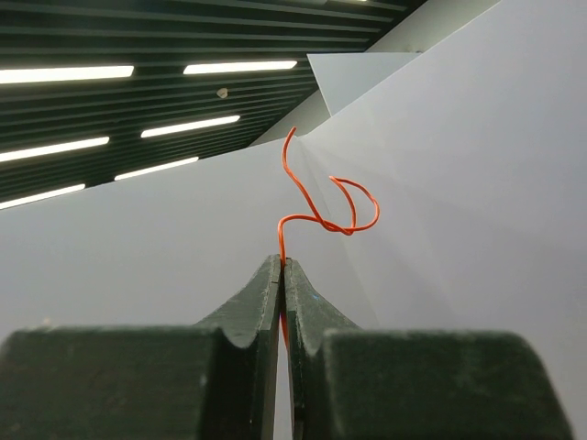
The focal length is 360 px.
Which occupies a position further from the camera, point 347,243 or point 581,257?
point 347,243

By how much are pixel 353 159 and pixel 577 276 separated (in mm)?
521

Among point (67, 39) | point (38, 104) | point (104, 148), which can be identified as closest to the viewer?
point (67, 39)

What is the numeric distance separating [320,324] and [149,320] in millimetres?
682

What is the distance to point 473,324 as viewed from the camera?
2.714 ft

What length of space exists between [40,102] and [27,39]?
610mm

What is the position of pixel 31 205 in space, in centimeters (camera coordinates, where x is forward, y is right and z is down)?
(62.1, -44.5, -3.1)

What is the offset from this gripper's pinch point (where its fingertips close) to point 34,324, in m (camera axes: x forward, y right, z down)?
(0.429, -0.409, 0.147)

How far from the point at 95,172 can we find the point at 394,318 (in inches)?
138.47

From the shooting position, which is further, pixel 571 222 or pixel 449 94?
pixel 449 94

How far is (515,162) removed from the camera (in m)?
0.660

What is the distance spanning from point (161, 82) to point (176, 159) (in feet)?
5.303

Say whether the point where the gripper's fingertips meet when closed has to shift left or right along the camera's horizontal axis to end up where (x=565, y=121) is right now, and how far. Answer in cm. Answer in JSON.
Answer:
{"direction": "right", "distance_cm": 46.2}

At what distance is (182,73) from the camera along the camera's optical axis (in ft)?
8.805

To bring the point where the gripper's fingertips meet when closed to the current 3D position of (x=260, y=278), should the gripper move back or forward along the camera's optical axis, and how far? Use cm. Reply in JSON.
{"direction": "back", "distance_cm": 3.4}

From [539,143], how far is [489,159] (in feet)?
0.284

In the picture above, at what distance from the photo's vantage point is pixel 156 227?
739 millimetres

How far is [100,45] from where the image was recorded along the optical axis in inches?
79.46

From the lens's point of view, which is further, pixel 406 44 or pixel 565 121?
pixel 406 44

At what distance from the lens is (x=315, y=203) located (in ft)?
3.329

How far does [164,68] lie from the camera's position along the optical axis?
8.343ft

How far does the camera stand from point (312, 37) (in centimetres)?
307.1

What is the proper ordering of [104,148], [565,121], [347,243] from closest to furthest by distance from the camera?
[565,121]
[347,243]
[104,148]

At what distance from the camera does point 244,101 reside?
3.673m

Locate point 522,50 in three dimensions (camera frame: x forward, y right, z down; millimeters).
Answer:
(597, 397, -290)

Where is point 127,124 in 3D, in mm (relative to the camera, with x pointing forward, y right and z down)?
(3034, -1352, -842)

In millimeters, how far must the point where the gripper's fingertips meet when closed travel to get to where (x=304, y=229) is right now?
811
